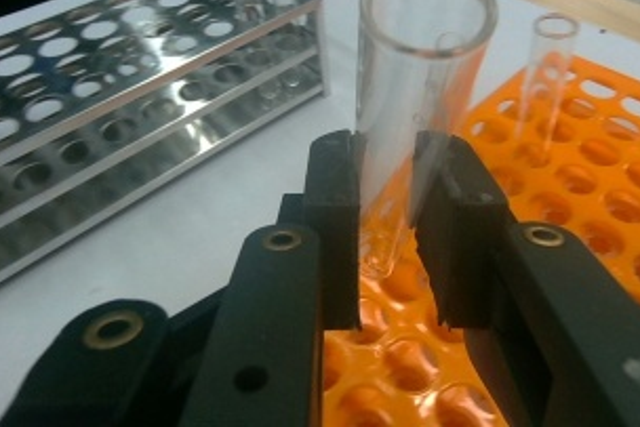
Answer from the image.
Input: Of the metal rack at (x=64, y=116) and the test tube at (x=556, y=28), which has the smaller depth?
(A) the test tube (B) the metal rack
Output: A
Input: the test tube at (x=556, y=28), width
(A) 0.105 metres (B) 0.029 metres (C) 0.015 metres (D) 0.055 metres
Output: C
